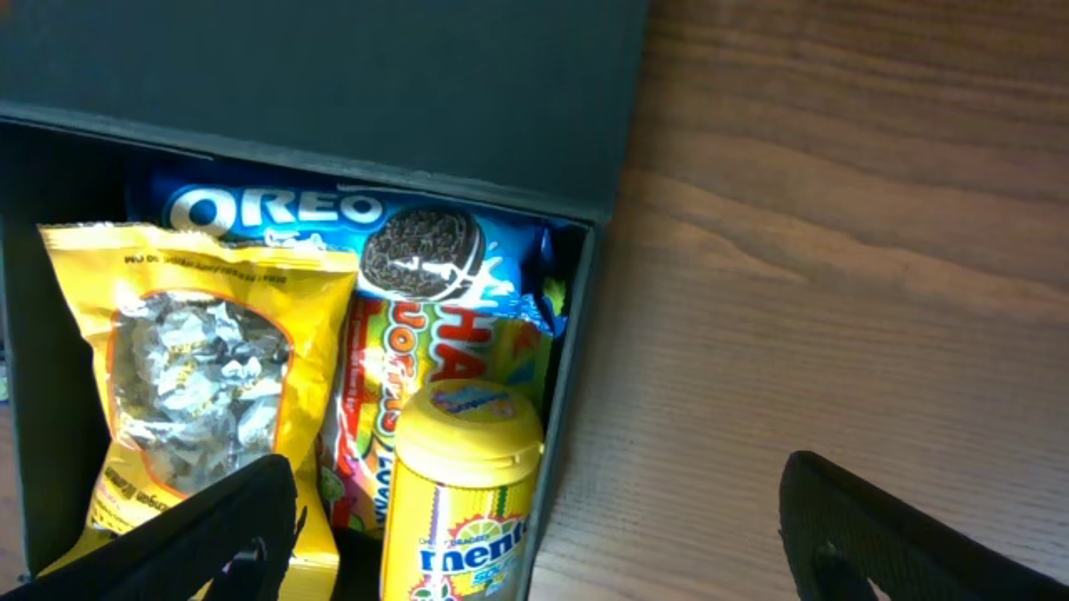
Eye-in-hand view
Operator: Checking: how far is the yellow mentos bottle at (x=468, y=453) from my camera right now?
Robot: 188 millimetres.
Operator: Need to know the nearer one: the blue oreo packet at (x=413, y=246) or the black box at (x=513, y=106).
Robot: The black box.
